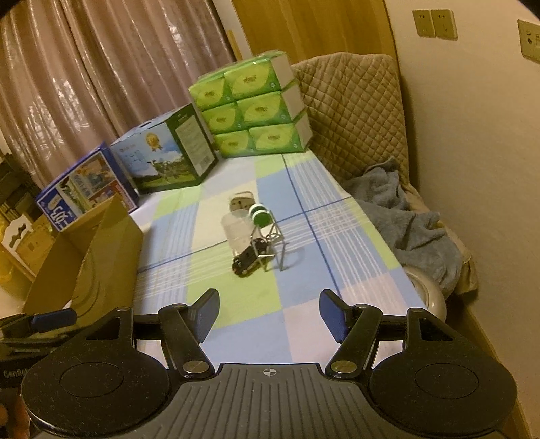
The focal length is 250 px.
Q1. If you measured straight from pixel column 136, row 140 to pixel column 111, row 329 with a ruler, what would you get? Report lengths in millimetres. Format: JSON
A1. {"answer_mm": 669}

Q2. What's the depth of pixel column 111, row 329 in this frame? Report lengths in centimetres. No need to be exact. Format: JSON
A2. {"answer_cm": 7}

